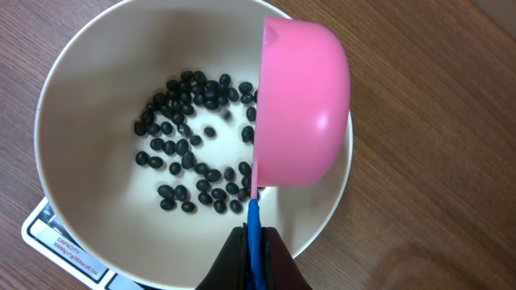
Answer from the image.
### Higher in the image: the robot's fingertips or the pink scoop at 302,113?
the pink scoop at 302,113

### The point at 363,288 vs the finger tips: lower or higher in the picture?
lower

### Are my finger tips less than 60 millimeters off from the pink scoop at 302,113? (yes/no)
yes

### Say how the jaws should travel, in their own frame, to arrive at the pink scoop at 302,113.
15 millimeters right; 45 millimeters up; 9 millimeters forward

